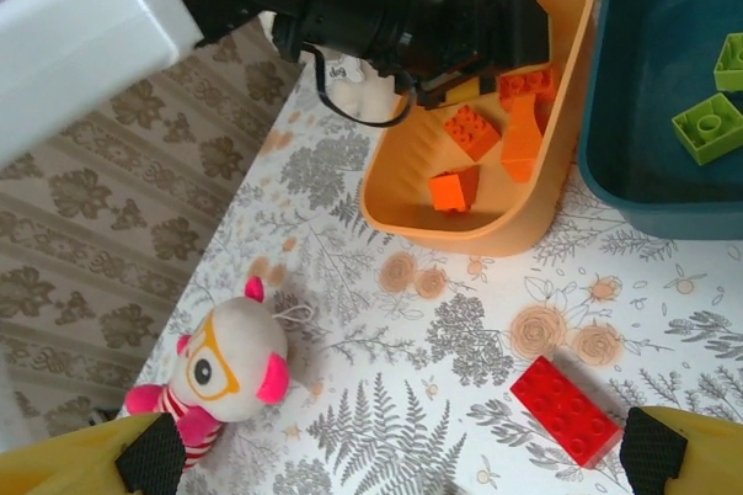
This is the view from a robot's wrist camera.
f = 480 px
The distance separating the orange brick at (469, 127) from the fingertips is 37.6 centimeters.
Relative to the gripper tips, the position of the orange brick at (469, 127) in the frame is higher.
